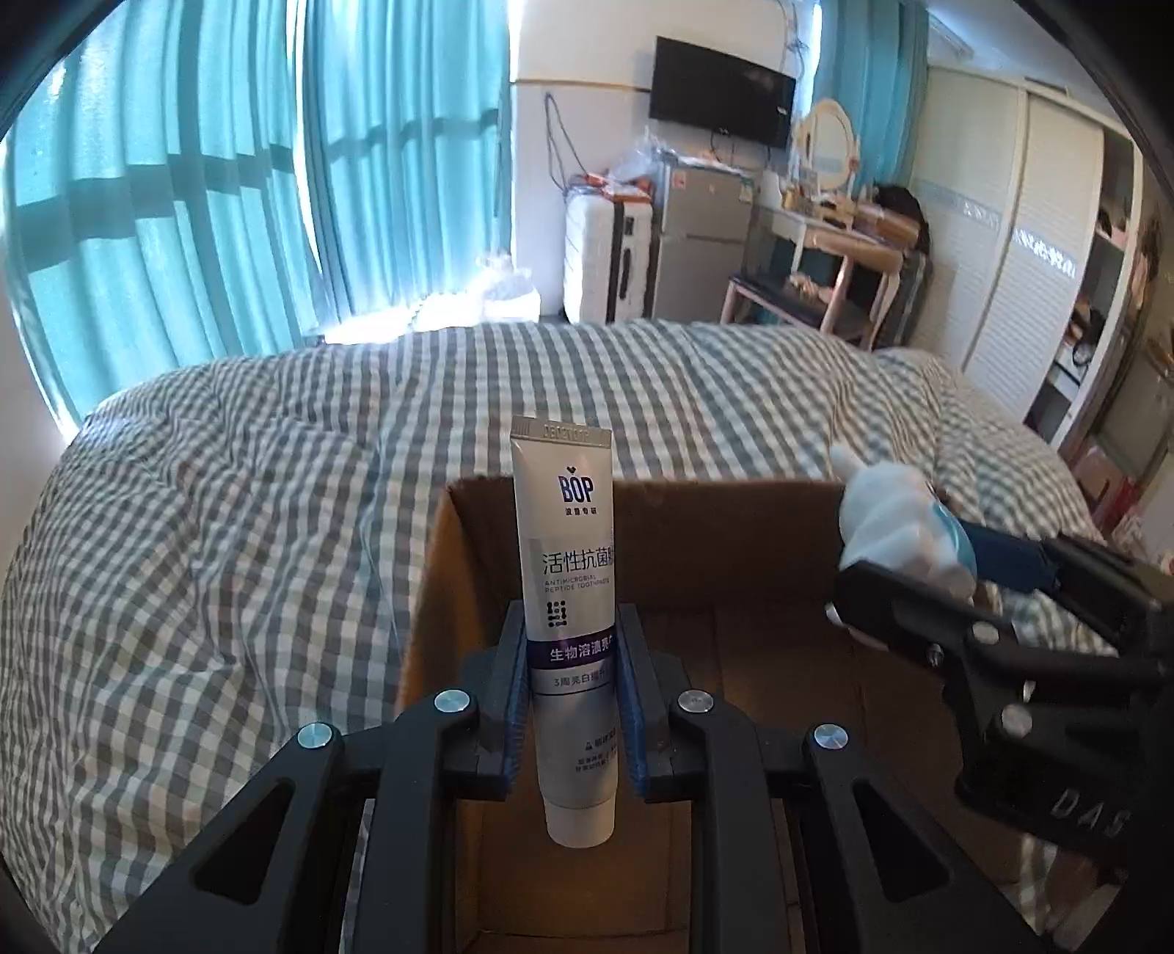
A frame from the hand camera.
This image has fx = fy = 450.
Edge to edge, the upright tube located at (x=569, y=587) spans 2.1 centimetres.
